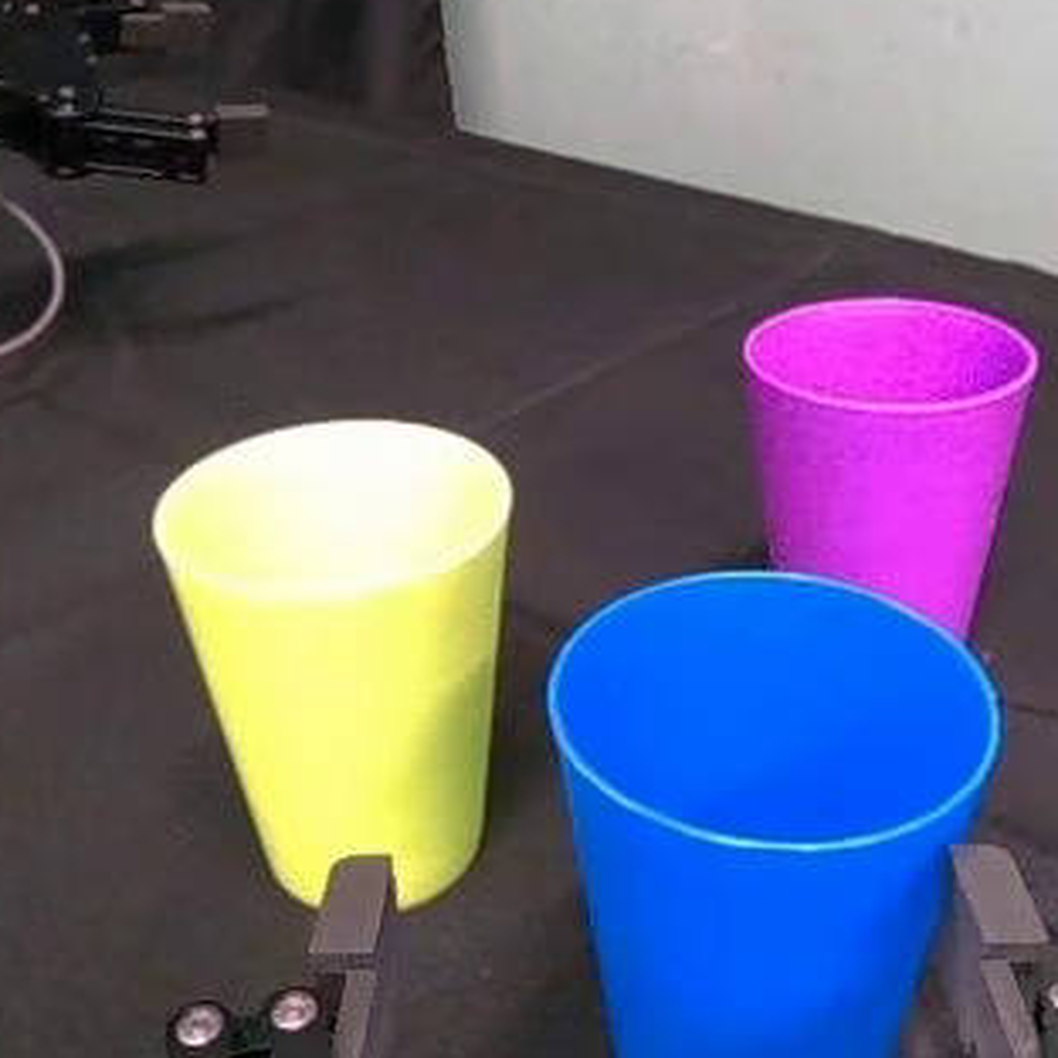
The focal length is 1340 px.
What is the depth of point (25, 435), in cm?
44.7
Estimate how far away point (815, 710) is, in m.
0.222
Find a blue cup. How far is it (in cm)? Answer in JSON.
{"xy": [781, 744], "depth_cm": 22.7}
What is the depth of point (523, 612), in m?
0.353
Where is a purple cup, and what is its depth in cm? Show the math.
Pixel: (917, 513)
Edge pixels: (749, 416), (1005, 483)
Apparent span = √((1005 - 749)² + (483 - 416)²) = 265 px
True span ≈ 5.7 cm
Depth = focal length · true span / apparent span = 1340 · 5.7 / 265 = 28.8 cm
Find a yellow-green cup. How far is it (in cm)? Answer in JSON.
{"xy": [337, 551], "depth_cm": 27.3}
